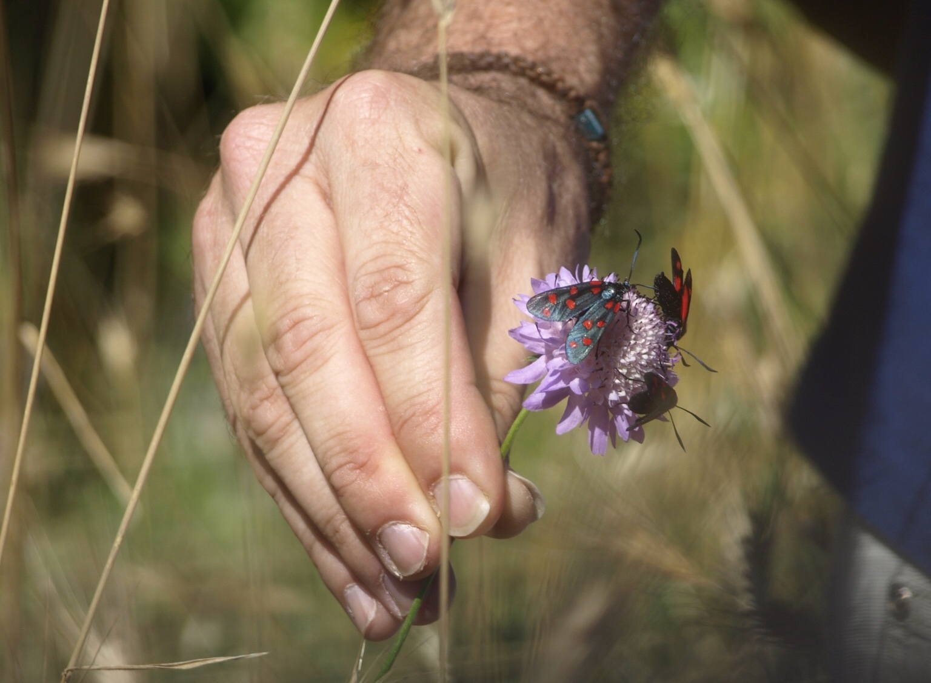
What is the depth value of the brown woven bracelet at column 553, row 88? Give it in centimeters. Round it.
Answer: 27 cm
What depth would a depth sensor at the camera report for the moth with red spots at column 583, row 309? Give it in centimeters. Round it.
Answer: 17 cm
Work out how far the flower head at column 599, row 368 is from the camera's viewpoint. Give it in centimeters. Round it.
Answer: 18 cm
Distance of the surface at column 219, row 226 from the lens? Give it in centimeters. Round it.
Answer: 23 cm
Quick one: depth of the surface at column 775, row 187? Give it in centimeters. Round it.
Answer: 35 cm
